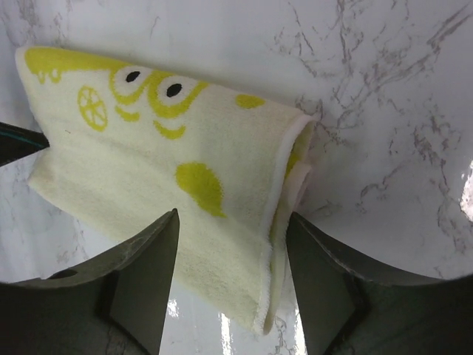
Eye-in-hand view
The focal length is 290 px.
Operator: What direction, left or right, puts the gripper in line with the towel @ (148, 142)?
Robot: left
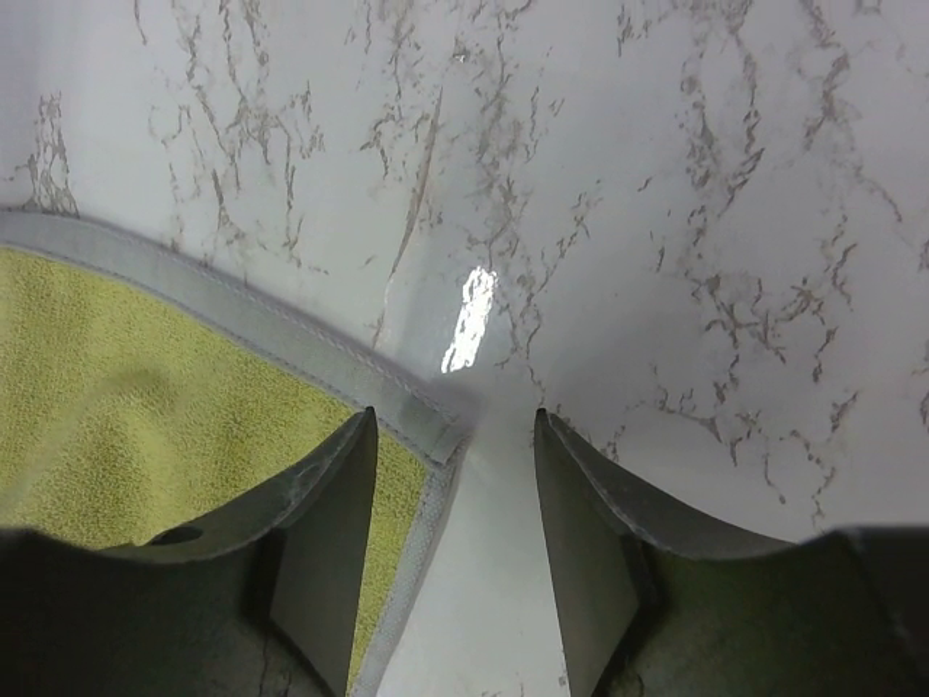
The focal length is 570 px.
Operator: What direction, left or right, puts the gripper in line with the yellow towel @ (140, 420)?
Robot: left
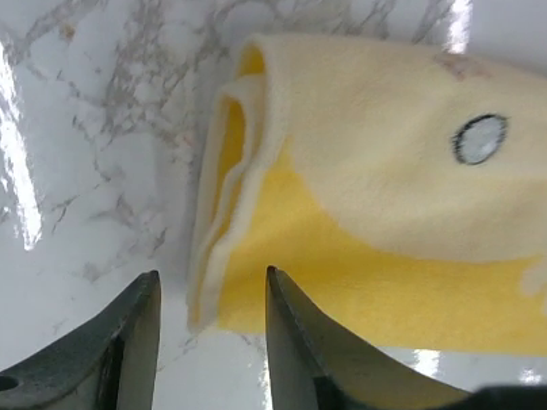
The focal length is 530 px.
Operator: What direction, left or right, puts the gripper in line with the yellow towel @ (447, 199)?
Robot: right
